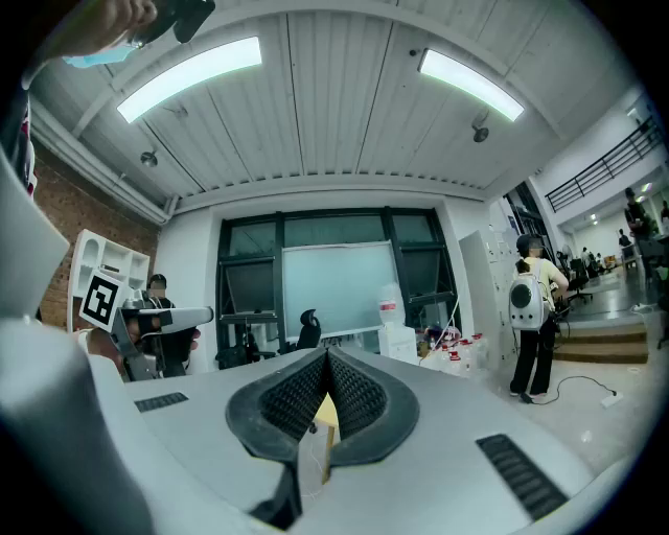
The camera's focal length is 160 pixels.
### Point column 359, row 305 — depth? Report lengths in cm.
about 209.3 centimeters

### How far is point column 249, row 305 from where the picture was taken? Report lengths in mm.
about 2116 millimeters

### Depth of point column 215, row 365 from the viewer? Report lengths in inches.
about 60.5 inches

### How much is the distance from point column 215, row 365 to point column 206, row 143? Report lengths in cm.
about 261.0 centimeters

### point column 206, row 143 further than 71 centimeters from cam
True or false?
true

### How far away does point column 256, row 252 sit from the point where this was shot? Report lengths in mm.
about 2258 millimeters

